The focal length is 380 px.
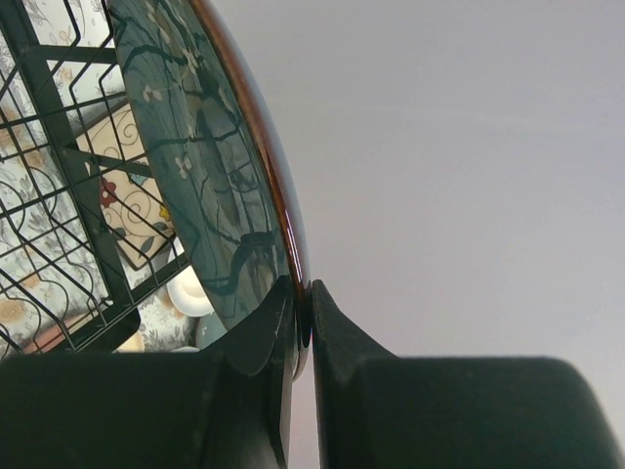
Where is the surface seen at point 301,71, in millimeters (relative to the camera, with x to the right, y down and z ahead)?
(-5, -219, 504)

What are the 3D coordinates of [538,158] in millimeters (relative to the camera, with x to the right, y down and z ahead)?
(266, -90, 431)

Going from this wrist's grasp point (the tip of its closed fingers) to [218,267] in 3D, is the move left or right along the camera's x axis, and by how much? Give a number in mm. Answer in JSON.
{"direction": "left", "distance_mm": 45}

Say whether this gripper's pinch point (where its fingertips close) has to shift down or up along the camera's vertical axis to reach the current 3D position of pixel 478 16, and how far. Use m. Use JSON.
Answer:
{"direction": "up", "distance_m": 0.237}

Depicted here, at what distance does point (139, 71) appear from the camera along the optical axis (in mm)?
183

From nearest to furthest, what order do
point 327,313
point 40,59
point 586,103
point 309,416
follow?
point 327,313
point 40,59
point 586,103
point 309,416

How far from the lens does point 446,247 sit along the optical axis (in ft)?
1.91

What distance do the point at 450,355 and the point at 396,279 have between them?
0.693ft

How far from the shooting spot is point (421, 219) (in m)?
0.57

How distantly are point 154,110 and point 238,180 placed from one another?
0.07m

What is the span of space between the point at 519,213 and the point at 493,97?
0.515ft

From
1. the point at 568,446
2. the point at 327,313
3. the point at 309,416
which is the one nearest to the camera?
the point at 568,446

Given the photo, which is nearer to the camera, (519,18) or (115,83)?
(519,18)

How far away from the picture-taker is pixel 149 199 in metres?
0.56

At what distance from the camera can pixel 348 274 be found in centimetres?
74.3

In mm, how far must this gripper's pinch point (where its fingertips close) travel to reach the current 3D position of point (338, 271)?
607

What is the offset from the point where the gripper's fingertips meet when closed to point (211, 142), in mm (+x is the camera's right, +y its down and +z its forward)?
(-39, -60, 17)

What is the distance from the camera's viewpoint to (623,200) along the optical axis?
0.41 meters

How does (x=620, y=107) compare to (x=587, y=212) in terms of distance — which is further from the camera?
(x=587, y=212)

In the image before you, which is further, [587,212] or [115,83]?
[115,83]

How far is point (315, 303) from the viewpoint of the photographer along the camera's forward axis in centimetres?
11.4

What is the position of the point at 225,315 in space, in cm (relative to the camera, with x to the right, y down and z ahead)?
(-4.6, 4.4, 22.1)

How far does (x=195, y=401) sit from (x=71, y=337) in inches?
10.34

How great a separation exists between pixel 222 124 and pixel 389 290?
2.002ft

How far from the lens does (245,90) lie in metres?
0.13

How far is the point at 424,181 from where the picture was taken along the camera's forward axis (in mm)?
526

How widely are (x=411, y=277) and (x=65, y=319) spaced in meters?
0.53
